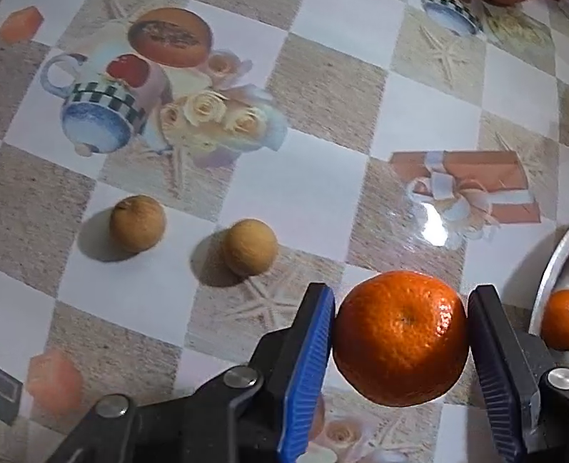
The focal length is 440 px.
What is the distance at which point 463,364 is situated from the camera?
0.109 metres

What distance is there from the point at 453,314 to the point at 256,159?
0.142m

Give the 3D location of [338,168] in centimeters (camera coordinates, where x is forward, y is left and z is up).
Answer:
(23.1, -2.8, 3.4)

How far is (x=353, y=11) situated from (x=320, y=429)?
0.247 m

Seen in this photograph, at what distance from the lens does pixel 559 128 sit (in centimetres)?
26.3

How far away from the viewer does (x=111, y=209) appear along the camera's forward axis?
20.7 centimetres

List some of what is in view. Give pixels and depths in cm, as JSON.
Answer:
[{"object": "orange", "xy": [400, 339], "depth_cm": 10.5}]

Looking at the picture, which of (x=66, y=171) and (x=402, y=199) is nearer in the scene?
(x=66, y=171)

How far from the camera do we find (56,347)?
0.613ft

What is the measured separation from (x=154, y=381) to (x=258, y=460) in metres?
0.137

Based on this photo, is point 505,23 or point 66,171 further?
point 505,23

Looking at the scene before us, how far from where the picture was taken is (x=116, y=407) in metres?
0.077

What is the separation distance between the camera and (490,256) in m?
0.232

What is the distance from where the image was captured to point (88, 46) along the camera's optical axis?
0.223m

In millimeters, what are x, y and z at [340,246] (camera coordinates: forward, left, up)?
(221, -28, -8)

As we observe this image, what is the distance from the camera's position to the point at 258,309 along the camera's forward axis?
0.208m

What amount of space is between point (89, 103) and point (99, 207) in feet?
0.190

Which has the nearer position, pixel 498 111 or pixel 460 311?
pixel 460 311
